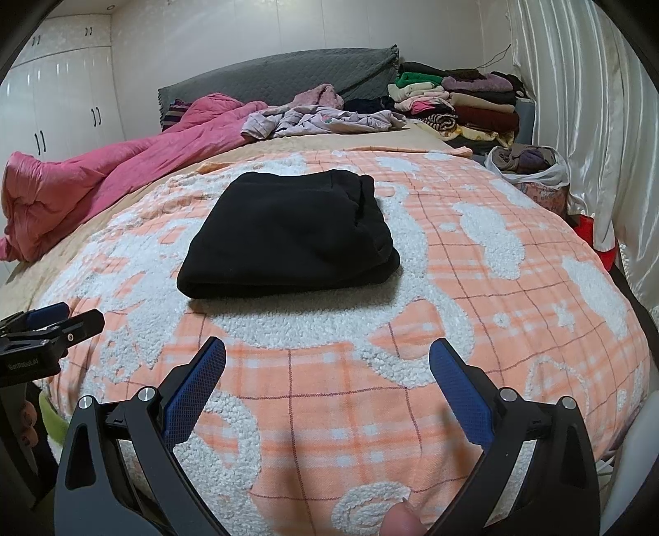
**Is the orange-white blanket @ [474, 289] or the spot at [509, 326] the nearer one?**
spot at [509, 326]

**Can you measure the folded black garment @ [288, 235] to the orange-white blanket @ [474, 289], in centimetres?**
17.8

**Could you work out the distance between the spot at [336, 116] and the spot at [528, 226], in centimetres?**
99.3

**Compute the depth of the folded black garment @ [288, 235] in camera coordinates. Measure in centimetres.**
21.4

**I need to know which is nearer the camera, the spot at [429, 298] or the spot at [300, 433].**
spot at [300, 433]

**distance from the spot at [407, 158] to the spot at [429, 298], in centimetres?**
49.8

